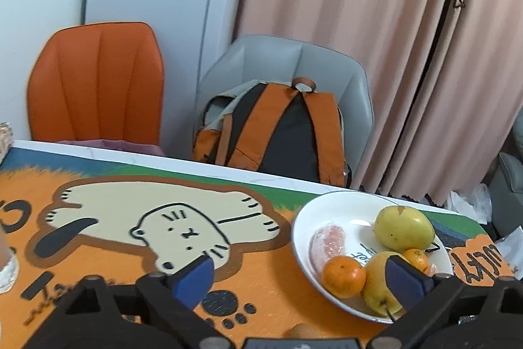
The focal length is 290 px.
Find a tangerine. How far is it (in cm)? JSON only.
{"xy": [344, 275], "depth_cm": 25.7}
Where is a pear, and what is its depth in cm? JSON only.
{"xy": [377, 295], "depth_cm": 24.8}
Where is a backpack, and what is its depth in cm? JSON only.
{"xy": [269, 128], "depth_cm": 64.8}
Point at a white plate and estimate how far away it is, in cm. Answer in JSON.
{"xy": [350, 210], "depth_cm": 38.9}
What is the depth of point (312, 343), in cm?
6.1
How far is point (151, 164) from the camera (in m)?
0.41
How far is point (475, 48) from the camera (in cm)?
123.6
